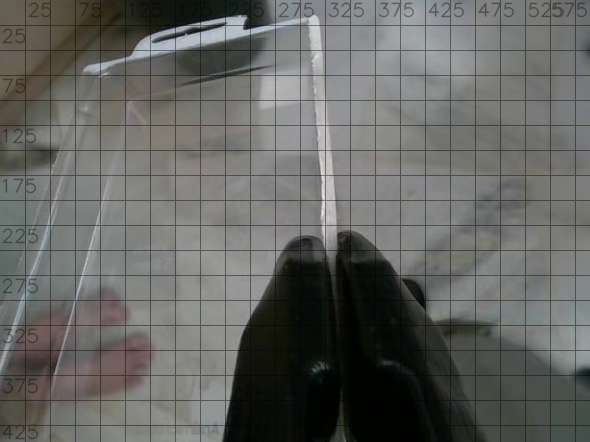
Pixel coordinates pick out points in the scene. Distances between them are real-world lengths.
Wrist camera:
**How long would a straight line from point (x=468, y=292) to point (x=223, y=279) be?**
42.1 cm

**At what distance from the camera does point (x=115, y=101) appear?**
15.8 cm

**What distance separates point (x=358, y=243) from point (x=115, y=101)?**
12.9 cm

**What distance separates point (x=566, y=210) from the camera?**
62.6 cm

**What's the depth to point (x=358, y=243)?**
8.7 cm

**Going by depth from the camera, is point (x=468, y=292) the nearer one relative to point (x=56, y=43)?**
yes

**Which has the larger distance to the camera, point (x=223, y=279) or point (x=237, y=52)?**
point (x=223, y=279)

